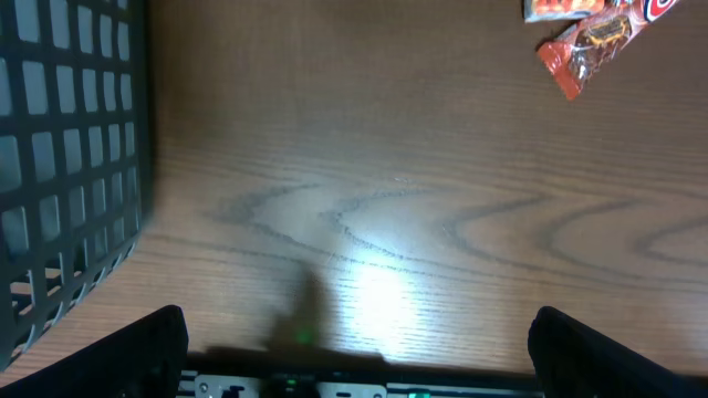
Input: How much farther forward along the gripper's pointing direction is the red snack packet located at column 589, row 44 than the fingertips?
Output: About 24.9 cm
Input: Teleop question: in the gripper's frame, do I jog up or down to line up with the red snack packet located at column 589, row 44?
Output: Up
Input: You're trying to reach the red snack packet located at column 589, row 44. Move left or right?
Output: Right
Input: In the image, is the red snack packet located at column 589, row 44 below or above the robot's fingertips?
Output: Above
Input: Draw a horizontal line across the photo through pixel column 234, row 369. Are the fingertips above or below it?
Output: Above
